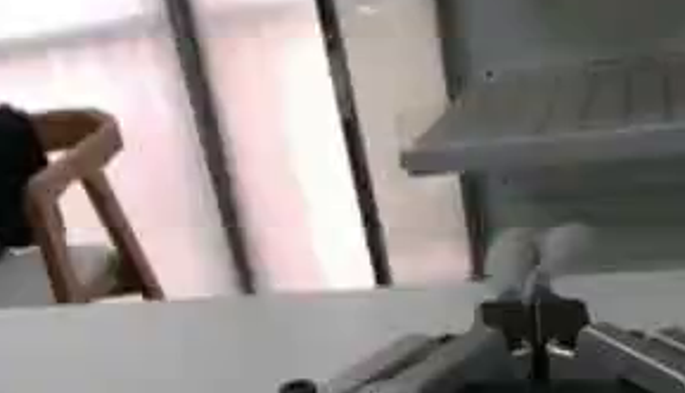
* **the point at (39, 29) depth from viewpoint (meters):** 2.1
* **farthest of the point at (145, 174) and the point at (411, 17):** point at (145, 174)
* **the point at (425, 164) z distance from camera (meters):** 1.1
